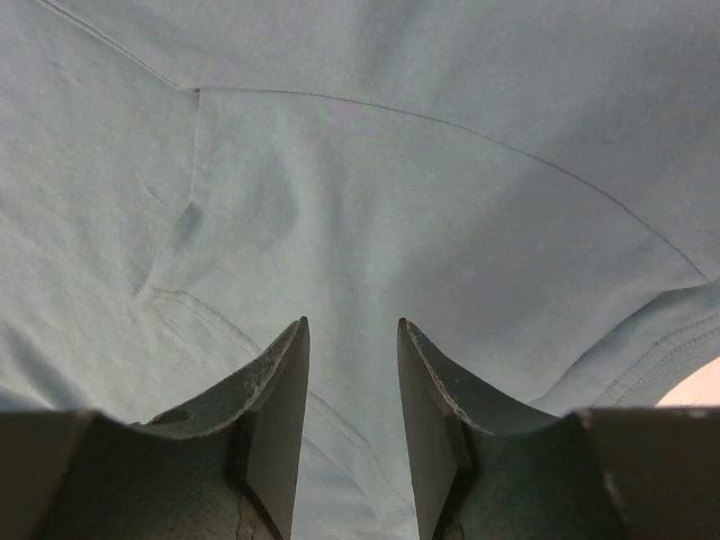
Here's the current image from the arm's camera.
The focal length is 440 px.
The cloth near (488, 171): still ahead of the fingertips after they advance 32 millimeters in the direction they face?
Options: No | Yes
Yes
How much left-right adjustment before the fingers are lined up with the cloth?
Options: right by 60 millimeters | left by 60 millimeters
right by 60 millimeters
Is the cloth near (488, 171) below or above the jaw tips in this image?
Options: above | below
above
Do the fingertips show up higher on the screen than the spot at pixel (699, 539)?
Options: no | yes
yes
